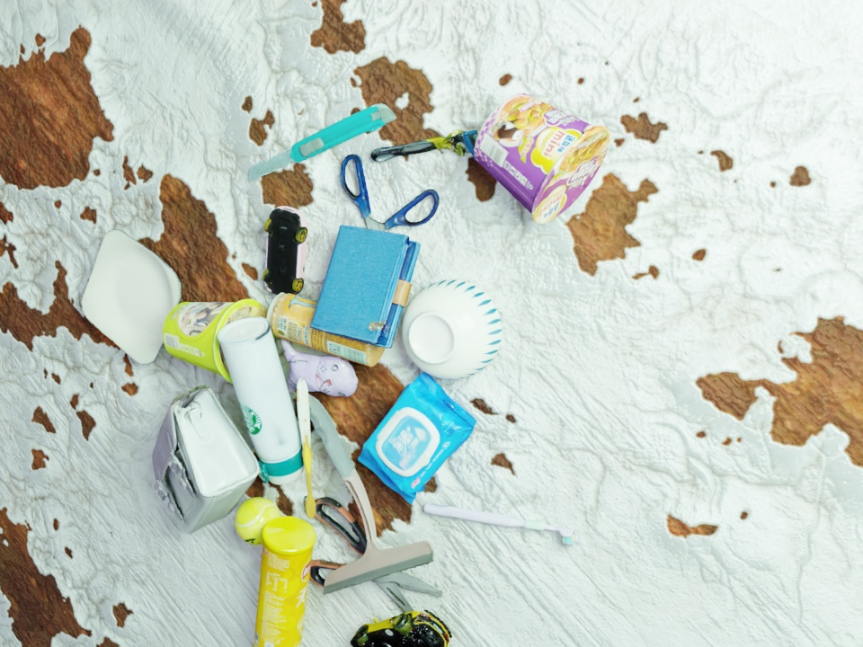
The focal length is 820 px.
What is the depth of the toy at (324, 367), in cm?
105.4
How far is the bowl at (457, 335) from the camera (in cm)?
94.2
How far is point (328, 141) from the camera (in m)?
1.006
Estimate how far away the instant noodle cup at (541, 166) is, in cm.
83.6
